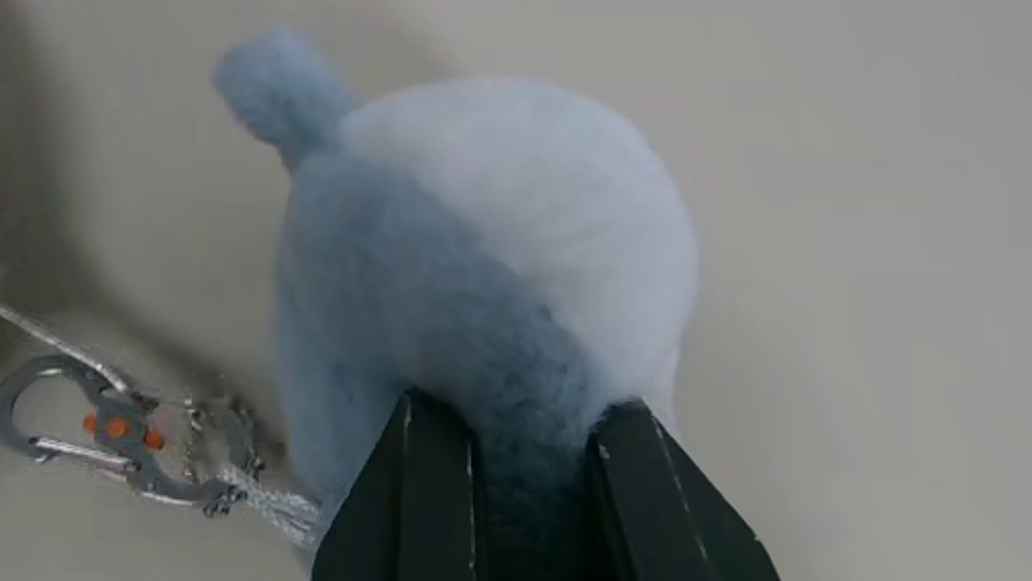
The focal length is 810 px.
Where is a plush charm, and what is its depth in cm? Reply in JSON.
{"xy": [490, 241], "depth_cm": 8.0}
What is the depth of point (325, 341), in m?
0.092
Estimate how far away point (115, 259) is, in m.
0.147
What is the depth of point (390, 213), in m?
0.083
